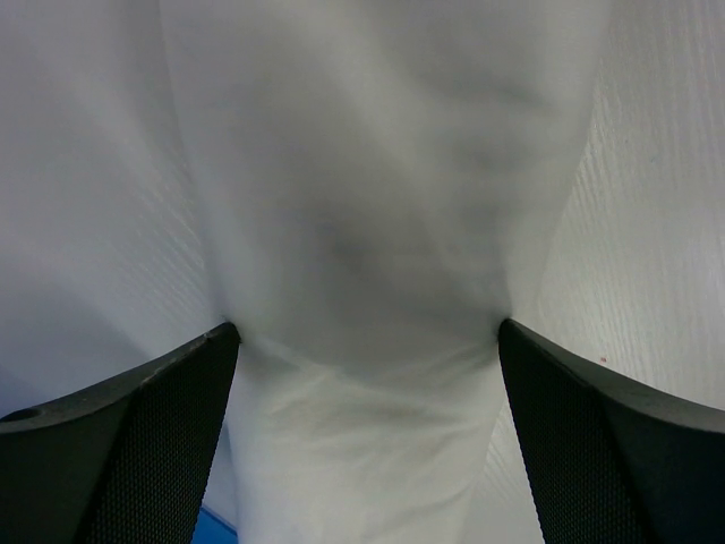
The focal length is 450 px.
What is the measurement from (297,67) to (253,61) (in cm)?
1.3

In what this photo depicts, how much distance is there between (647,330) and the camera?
196mm

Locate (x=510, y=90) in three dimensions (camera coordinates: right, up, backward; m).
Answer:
(0.044, 0.057, -0.136)

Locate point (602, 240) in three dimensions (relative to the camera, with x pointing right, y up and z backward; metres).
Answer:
(0.090, 0.013, -0.170)

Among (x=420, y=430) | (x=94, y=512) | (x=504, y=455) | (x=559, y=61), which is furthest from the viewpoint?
(x=504, y=455)

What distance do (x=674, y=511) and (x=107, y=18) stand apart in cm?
17.5

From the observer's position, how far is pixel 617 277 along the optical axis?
18.0 centimetres

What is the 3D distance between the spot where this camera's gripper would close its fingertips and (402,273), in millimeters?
30

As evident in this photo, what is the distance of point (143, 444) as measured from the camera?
8.7 cm

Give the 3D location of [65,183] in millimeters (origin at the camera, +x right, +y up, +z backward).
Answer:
(-108, 32, -156)

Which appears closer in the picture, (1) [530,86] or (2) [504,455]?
(1) [530,86]

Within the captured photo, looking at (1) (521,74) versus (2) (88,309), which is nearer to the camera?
(1) (521,74)

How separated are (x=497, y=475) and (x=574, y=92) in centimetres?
21.1

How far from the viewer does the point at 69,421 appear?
2.74 inches

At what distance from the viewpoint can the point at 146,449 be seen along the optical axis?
0.291 ft

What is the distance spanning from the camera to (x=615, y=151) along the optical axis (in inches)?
5.94

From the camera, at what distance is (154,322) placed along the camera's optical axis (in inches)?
7.53

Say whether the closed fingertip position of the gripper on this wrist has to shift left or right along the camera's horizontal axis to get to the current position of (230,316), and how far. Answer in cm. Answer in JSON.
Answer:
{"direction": "left", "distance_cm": 5.5}

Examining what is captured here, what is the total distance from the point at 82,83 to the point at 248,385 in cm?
12.7

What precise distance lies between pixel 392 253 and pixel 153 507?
0.347ft

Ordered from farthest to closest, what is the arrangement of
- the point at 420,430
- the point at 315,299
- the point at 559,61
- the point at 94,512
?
the point at 420,430 → the point at 315,299 → the point at 559,61 → the point at 94,512

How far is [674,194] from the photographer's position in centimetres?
16.0

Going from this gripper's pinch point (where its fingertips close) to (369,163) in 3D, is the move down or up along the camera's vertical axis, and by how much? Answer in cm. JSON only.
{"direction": "up", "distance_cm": 5.5}

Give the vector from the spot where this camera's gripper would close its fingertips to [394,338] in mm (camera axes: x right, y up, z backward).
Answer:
(12, -8, -32)

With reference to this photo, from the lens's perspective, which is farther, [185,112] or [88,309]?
[88,309]

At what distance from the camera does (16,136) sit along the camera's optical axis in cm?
14.7

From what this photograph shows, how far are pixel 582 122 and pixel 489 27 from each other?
45 mm
